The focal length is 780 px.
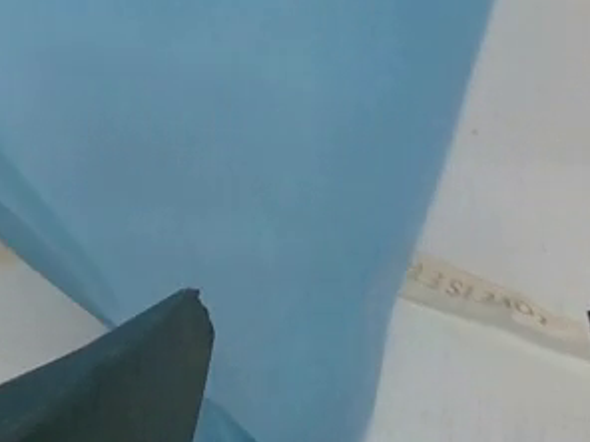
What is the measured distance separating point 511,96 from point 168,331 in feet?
1.030

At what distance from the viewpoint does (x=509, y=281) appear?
36.2cm

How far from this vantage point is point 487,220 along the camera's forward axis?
1.227ft

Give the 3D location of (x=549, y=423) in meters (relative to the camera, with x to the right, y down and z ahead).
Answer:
(0.114, 0.091, 0.338)

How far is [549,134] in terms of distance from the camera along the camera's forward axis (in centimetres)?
39.1

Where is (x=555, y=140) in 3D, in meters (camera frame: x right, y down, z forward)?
(0.135, -0.042, 0.389)

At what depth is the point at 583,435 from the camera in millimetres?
335

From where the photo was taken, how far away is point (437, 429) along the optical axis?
338mm

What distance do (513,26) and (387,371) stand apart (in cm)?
20.2

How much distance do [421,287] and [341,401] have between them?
6.5cm

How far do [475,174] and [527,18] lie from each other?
10.2 cm

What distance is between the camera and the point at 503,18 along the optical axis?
1.366 feet

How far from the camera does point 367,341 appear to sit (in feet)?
1.153

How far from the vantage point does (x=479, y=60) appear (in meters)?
0.407

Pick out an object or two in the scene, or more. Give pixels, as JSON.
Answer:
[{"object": "blue paper", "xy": [168, 26]}]
